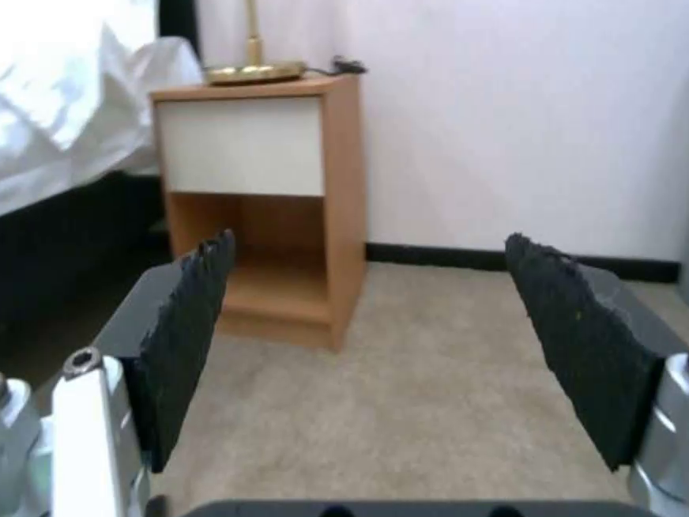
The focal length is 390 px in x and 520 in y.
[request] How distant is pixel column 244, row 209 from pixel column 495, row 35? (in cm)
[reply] Approx. 78.2 centimeters.
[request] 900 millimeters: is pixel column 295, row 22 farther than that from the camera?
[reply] Yes.
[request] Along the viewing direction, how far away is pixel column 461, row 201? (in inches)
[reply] Approx. 42.8 inches.
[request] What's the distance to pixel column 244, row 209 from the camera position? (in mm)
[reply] Approx. 1175 millimeters.
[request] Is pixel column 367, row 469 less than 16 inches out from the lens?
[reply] No.
